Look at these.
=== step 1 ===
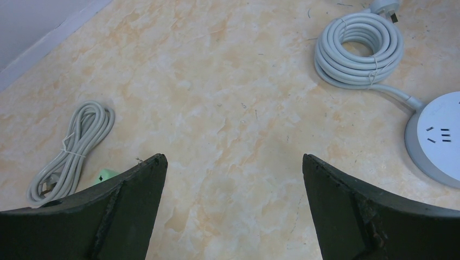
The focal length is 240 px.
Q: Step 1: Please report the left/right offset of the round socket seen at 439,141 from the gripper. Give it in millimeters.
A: 226 to the right
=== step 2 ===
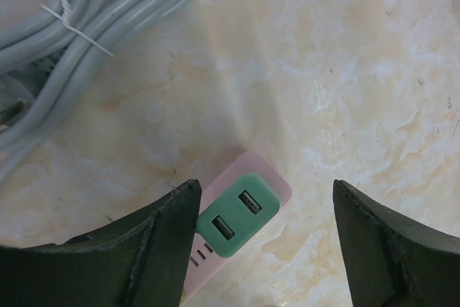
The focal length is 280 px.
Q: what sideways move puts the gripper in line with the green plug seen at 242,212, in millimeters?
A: 11 to the left
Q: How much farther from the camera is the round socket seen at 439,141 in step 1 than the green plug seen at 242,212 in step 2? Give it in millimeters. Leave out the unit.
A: 118
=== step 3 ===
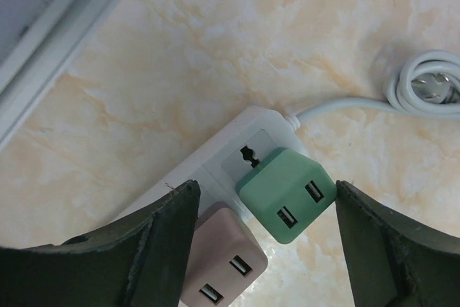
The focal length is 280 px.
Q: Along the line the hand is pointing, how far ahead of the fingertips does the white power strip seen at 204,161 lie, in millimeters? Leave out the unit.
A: 10
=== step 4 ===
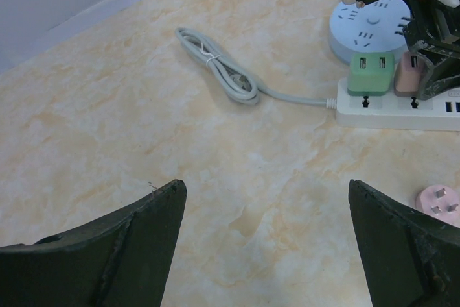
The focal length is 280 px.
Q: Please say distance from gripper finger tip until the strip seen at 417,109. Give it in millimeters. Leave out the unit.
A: 219
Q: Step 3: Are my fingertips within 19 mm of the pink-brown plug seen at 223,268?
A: no
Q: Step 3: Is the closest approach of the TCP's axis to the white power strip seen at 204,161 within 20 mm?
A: no
